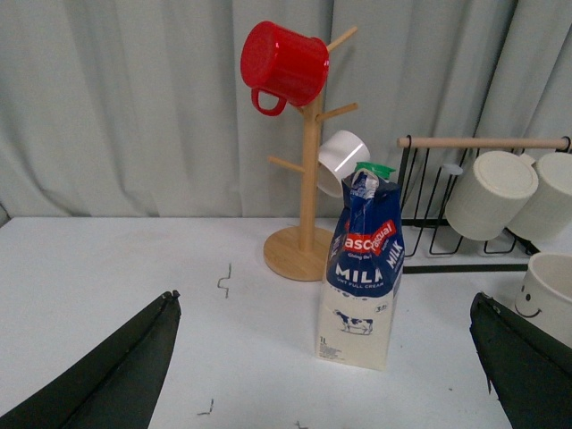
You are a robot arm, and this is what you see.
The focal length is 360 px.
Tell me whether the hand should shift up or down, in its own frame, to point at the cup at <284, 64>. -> up
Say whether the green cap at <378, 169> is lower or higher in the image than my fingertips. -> higher
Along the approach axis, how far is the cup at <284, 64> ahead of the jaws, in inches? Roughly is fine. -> 12
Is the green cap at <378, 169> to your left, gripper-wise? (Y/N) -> N
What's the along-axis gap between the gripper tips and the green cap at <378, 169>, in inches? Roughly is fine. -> 8
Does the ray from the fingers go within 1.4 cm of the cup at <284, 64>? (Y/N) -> N
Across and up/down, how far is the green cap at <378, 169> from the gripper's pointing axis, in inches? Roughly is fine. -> right 3; down 2
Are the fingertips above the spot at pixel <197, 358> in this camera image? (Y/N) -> Y
